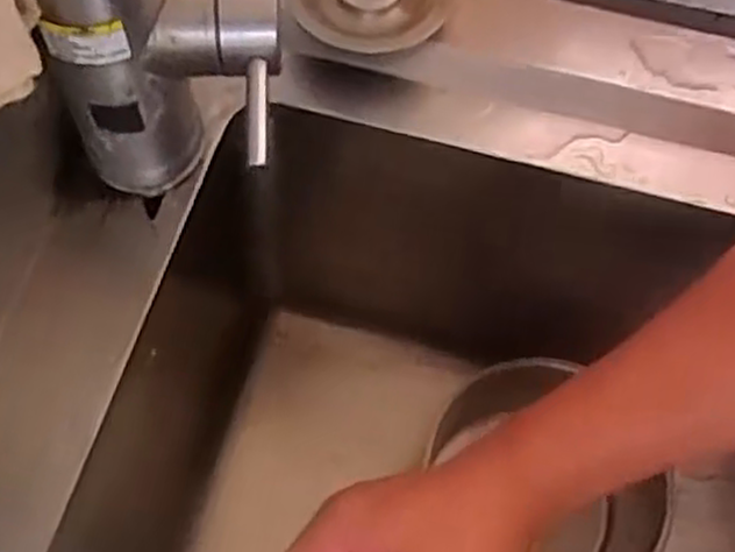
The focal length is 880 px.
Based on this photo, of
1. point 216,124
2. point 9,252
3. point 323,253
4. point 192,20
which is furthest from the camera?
point 323,253

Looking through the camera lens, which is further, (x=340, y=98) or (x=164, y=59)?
(x=340, y=98)

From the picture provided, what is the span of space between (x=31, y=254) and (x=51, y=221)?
20 mm

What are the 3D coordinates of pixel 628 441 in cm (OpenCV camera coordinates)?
(10.5, 6.6, 35.7)

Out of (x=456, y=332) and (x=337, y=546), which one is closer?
(x=337, y=546)

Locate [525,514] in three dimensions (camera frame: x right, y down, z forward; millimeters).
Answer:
(63, 95, 354)

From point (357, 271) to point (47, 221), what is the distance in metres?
0.287

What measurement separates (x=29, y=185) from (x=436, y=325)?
357mm

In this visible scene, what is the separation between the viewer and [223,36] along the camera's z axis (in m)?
0.341

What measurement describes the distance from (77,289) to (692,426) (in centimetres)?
27.5

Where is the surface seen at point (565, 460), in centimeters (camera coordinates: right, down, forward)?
(7.9, 7.4, 35.6)

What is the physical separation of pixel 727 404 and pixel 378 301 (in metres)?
0.335

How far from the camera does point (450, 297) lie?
65.6 cm

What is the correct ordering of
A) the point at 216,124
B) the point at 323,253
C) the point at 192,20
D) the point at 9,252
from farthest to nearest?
the point at 323,253 → the point at 216,124 → the point at 9,252 → the point at 192,20

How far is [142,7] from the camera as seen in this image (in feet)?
1.064

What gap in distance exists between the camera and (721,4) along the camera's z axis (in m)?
0.502

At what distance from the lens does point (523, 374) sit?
0.583m

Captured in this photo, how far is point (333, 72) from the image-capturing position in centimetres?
46.4

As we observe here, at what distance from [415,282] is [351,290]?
48 millimetres

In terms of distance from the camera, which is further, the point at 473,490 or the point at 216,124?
the point at 216,124

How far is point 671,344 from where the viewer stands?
0.348 meters

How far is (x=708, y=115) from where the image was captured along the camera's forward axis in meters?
0.451

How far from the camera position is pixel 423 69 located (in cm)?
46.1
